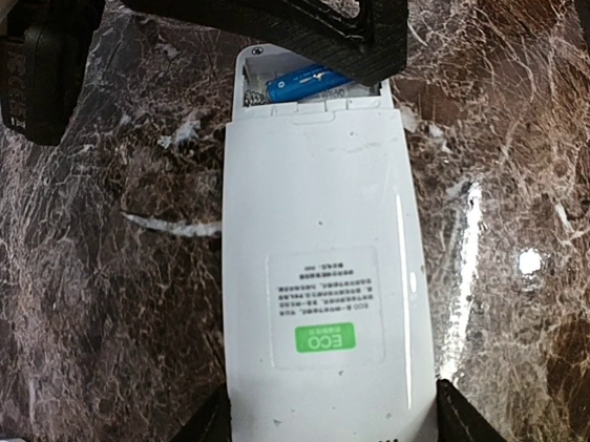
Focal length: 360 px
(1) With image rows numbered from the top starting at zero, is the row number of the green label at <328, 337> larger than that of the blue battery at <301, 83>?
Solution: Yes
(2) If a banner gradually covered the image from the bottom up, which of the green label at <328, 337> or the blue battery at <301, 83> would be hidden first?
Solution: The green label
